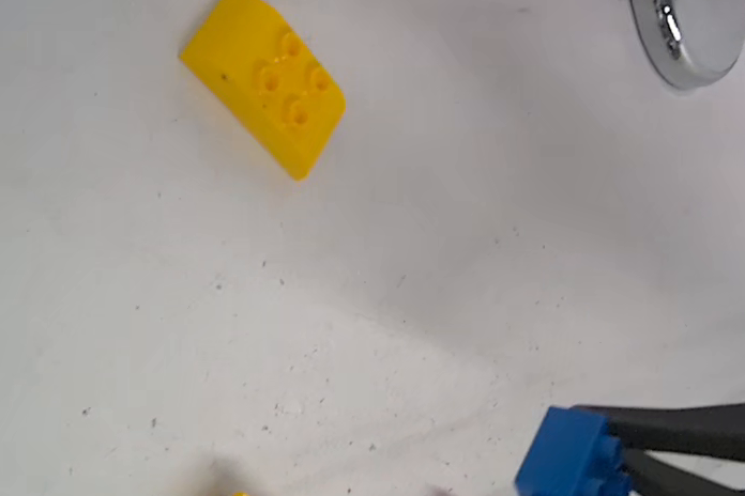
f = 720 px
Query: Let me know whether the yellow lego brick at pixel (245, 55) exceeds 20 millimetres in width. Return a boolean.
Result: True
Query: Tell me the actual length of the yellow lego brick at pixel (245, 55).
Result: 61 millimetres
